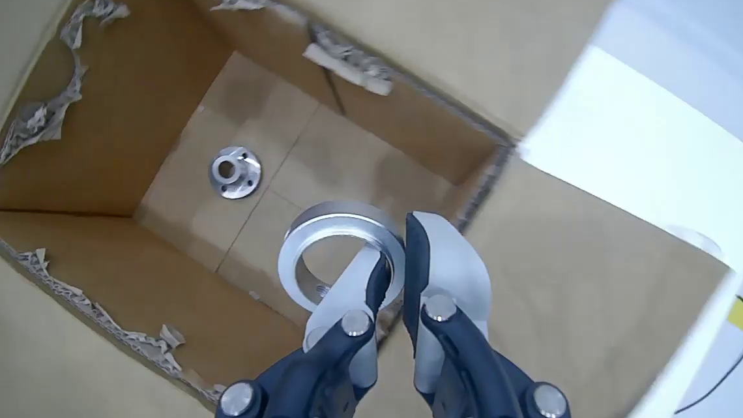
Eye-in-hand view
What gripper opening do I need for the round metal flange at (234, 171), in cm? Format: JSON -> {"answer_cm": 5.0}
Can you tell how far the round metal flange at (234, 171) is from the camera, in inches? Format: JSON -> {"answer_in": 13.2}
